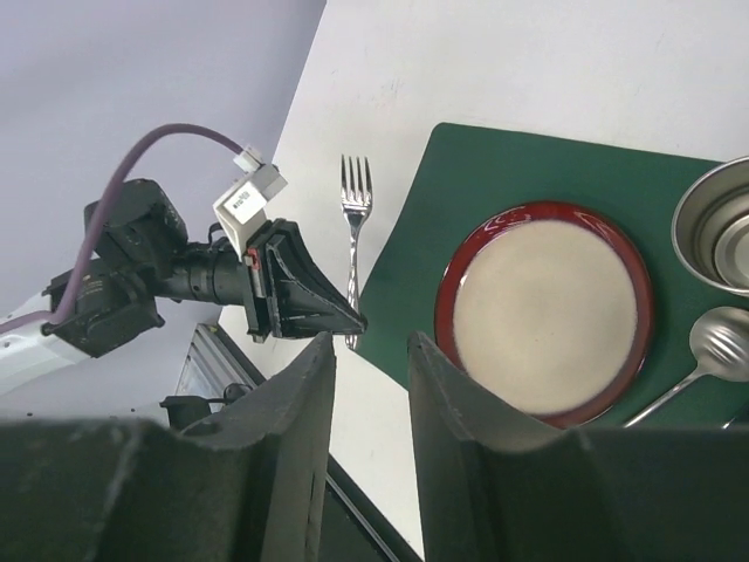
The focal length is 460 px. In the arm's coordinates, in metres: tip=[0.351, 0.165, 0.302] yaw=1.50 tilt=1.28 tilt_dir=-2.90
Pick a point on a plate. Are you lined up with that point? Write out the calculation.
Plate: pixel (544, 307)
Spot straight below the gripper: (635, 378)
Error right in the picture ≈ -0.067 m
Error up in the picture ≈ 0.064 m
Picture right, in the arm's axes = (cos(yaw), sin(yaw)) = (cos(1.50), sin(1.50)) = (0.071, 0.997)
Picture up, in the arm's axes = (-sin(yaw), cos(yaw)) = (-0.997, 0.071)
Move = error right * picture right + error up * picture up = -0.067 * (0.071, 0.997) + 0.064 * (-0.997, 0.071) = (-0.069, -0.062) m
New position = tip + move = (0.351, 0.165) + (-0.069, -0.062) = (0.282, 0.103) m
Length of the move = sqrt((-0.069)^2 + (-0.062)^2) = 0.093 m
Lined up (within 0.02 m)? 0.093 >= 0.02, so no
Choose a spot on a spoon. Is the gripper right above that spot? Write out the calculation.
Spoon: pixel (719, 336)
Spot straight below the gripper: (635, 378)
Error right in the picture ≈ 0.055 m
Error up in the picture ≈ 0.024 m
Picture right, in the arm's axes = (cos(yaw), sin(yaw)) = (cos(1.50), sin(1.50)) = (0.071, 0.997)
Picture up, in the arm's axes = (-sin(yaw), cos(yaw)) = (-0.997, 0.071)
Move = error right * picture right + error up * picture up = 0.055 * (0.071, 0.997) + 0.024 * (-0.997, 0.071) = (-0.020, 0.057) m
New position = tip + move = (0.351, 0.165) + (-0.020, 0.057) = (0.331, 0.222) m
Length of the move = sqrt((-0.020)^2 + 0.057^2) = 0.060 m
Lined up (within 0.02 m)? 0.060 >= 0.02, so no
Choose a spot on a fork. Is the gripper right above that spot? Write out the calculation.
Fork: pixel (359, 196)
Spot straight below the gripper: (635, 378)
Error right in the picture ≈ -0.160 m
Error up in the picture ≈ 0.157 m
Picture right, in the arm's axes = (cos(yaw), sin(yaw)) = (cos(1.50), sin(1.50)) = (0.071, 0.997)
Picture up, in the arm's axes = (-sin(yaw), cos(yaw)) = (-0.997, 0.071)
Move = error right * picture right + error up * picture up = -0.160 * (0.071, 0.997) + 0.157 * (-0.997, 0.071) = (-0.168, -0.148) m
New position = tip + move = (0.351, 0.165) + (-0.168, -0.148) = (0.183, 0.017) m
Length of the move = sqrt((-0.168)^2 + (-0.148)^2) = 0.224 m
Lined up (within 0.02 m)? 0.224 >= 0.02, so no
